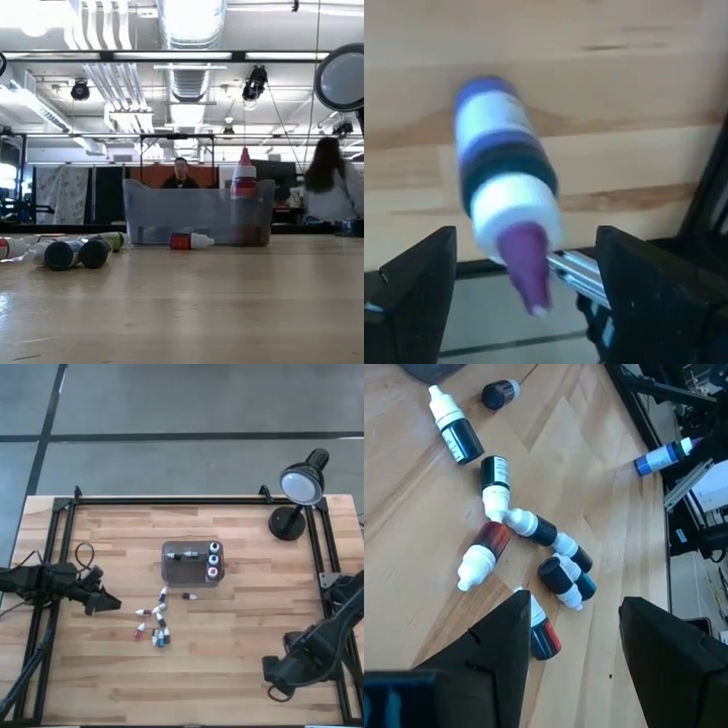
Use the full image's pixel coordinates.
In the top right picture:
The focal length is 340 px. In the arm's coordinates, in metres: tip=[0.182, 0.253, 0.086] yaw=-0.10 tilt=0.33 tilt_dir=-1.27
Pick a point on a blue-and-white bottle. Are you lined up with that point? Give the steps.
Blue-and-white bottle: pixel (502, 203)
Where the gripper would land: (499, 112)
Gap right in the image: about -0.011 m
Gap up in the image: about 0.017 m, after correcting for the viewing angle (in raw pixels, the point is below the landing spot)
Image right, in the arm's axes = (cos(yaw), sin(yaw)) = (cos(-0.10), sin(-0.10)) = (0.995, -0.100)
Image up, in the arm's axes = (-sin(yaw), cos(yaw)) = (0.100, 0.995)
Move = gap right * image right + gap up * image up = -0.011 * (0.995, -0.100) + 0.017 * (0.100, 0.995) = (-0.009, 0.018) m
Goal = tip + move = (0.182, 0.253) + (-0.009, 0.018) = (0.173, 0.271) m
Length of the move = sqrt((-0.009)^2 + 0.018^2) = 0.02012 m
Lined up (within 0.02 m)? 0.02012 >= 0.02, so no
